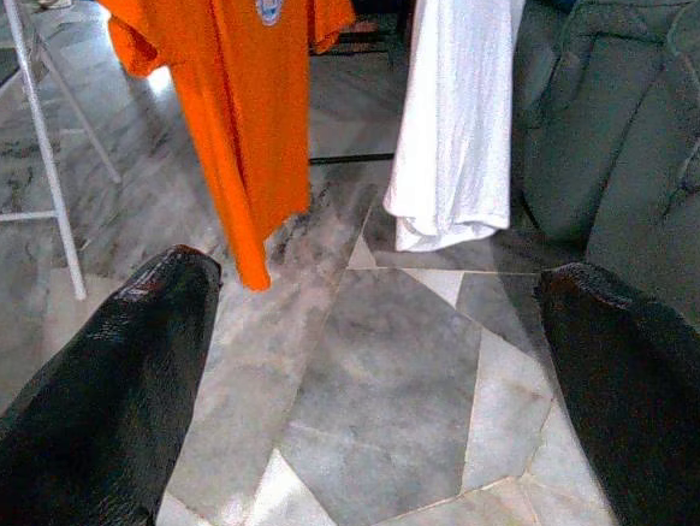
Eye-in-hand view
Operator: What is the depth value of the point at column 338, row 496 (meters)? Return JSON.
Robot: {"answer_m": 0.733}
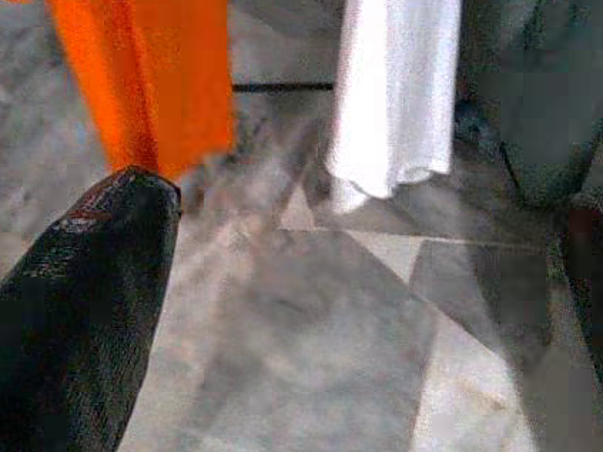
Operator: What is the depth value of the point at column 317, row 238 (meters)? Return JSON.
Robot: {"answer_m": 0.971}
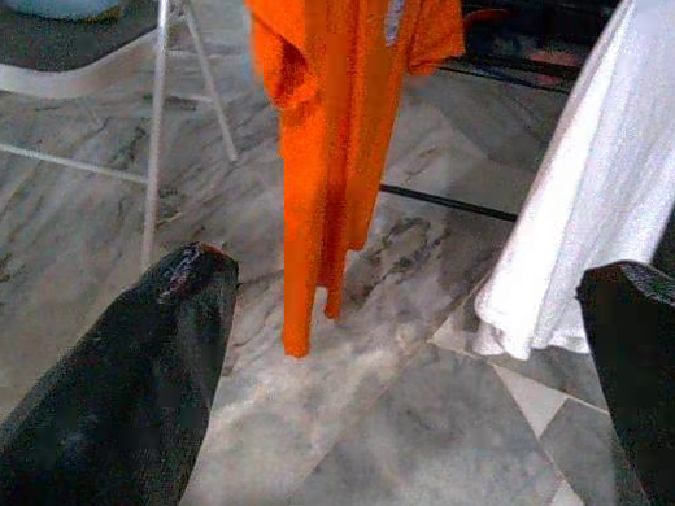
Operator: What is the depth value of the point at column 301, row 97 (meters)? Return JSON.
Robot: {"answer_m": 0.511}
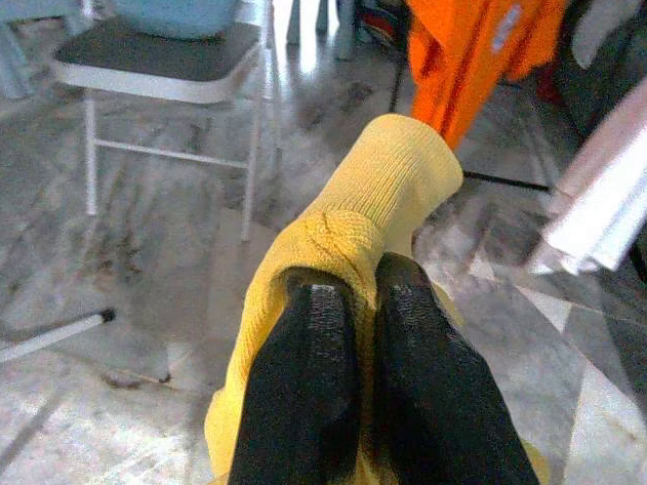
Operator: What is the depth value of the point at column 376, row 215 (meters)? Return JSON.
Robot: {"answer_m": 0.094}
